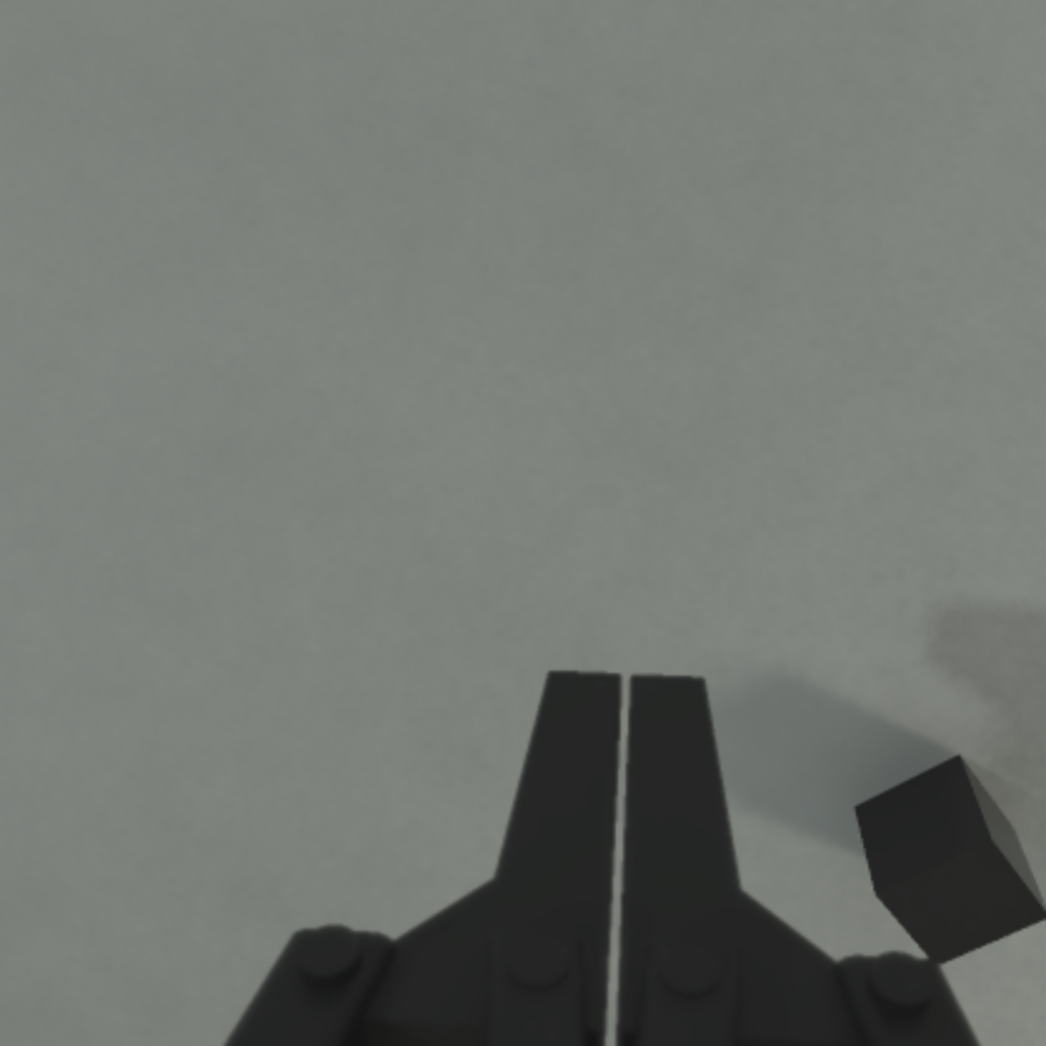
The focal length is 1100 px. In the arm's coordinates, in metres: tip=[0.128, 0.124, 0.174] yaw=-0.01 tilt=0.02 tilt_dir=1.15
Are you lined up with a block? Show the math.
Block: pixel (949, 862)
Spot straight below the gripper: (632, 436)
Error right in the image ≈ 0.059 m
Error up in the image ≈ -0.069 m
Image right, in the arm's axes = (cos(yaw), sin(yaw)) = (cos(-0.01), sin(-0.01)) = (1.000, -0.010)
Image up, in the arm's axes = (-sin(yaw), cos(yaw)) = (0.010, 1.000)
Move = error right × image right + error up × image up = 0.059 × (1.000, -0.010) + (-0.069) × (0.010, 1.000) = (0.058, -0.070) m
Goal = tip + move = (0.128, 0.124) + (0.058, -0.070) = (0.186, 0.054) m
Distance to move = √(0.058² + (-0.070)²) = 0.091 m
Lined up (within 0.02 m)? 0.091 ≥ 0.02, so no
